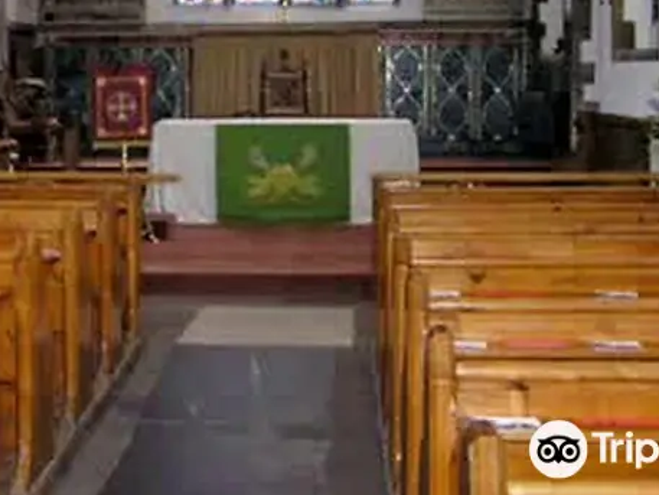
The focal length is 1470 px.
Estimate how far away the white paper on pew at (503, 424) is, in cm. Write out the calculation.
Edges: (464, 424), (540, 425)
Real size ≈ 14.2 cm
Apparent size = √((540 - 464)² + (425 - 424)²) = 76 px
Depth = focal length × real size / apparent size = 1470 × 14.2 / 76 = 274.7 cm
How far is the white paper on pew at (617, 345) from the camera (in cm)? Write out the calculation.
Edges: (591, 346), (643, 347)
Real size ≈ 11.7 cm
Apparent size = √((643 - 591)² + (347 - 346)²) = 52 px
Depth = focal length × real size / apparent size = 1470 × 11.7 / 52 = 330.8 cm
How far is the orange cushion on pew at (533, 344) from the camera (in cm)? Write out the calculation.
Edges: (495, 345), (581, 345)
Real size ≈ 19.4 cm
Apparent size = 581 - 495 = 86 px
Depth = focal length × real size / apparent size = 1470 × 19.4 / 86 = 331.6 cm
